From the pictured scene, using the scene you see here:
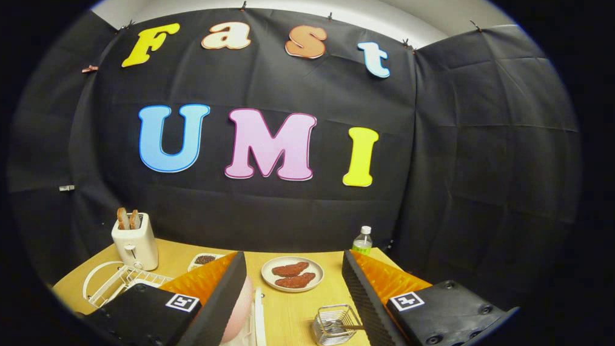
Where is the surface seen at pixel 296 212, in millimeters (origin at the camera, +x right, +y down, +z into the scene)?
(-41, 178, 768)

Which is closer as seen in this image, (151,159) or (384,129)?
(151,159)

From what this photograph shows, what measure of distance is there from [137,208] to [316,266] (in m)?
0.754

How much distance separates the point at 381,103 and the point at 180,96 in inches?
34.79

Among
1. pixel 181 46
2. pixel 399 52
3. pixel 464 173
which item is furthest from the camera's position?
pixel 399 52

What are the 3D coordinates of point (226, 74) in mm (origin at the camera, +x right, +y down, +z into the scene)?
(-309, -444, 636)

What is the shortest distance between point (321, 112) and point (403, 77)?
0.596 metres

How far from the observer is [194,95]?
607 mm

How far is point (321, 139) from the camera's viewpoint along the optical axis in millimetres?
774

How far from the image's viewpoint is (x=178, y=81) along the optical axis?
580 mm

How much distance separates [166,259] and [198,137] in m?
0.515

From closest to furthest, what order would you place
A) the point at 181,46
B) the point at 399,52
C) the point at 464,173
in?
the point at 181,46
the point at 464,173
the point at 399,52

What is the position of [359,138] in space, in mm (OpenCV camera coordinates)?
(226, -172, 831)

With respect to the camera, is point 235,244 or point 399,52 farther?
point 399,52

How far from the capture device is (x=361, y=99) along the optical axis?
822 mm

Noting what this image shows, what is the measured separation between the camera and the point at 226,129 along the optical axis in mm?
654

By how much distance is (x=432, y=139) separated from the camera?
86.4cm

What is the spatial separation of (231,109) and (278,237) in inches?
23.49

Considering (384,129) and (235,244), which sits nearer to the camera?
(235,244)

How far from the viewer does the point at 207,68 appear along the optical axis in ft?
2.000

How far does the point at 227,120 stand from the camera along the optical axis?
0.652 meters

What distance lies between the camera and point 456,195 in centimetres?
72.9

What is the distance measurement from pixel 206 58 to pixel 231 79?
17.9 centimetres
